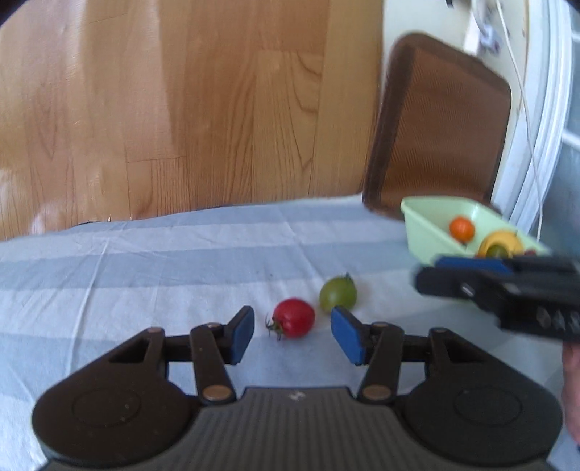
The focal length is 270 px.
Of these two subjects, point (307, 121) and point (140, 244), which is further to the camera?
point (307, 121)

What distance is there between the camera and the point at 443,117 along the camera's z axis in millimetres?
376

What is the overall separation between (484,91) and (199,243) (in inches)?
21.92

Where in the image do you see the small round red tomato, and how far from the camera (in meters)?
[294,318], 0.175 meters

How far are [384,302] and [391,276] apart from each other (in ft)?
0.142

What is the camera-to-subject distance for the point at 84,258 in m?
0.230

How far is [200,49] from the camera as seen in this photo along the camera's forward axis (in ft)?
0.822

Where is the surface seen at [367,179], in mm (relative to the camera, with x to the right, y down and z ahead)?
(116, -114, 420)

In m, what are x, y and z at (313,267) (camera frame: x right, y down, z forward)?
(0.016, 0.018, 0.260)

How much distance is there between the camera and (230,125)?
32.1cm

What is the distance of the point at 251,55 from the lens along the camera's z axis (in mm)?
274

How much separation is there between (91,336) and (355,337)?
0.617 feet

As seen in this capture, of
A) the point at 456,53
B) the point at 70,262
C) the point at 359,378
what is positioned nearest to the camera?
the point at 359,378

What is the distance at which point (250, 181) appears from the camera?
0.375m

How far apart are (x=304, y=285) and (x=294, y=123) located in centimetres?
23.2

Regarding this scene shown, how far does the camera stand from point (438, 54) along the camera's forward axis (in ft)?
0.972

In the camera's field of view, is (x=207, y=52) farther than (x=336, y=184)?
No

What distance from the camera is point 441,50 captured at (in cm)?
29.3
